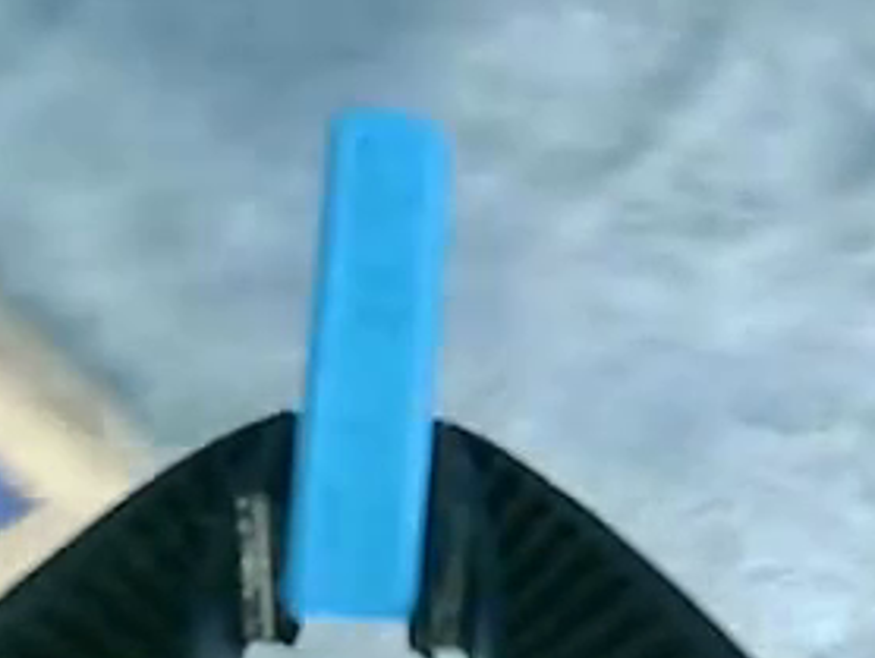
> What's the physical length of the thing @ x=372, y=247, in cm?
The object referred to as the thing @ x=372, y=247 is roughly 3.8 cm long.
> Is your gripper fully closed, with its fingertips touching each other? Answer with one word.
No
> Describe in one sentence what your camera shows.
Two black, ribbed gripper fingers are on either side of a long, bright blue block, with a blurry, mottled grey surface behind it and part of something tan at the left edge.
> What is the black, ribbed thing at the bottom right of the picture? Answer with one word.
Finger
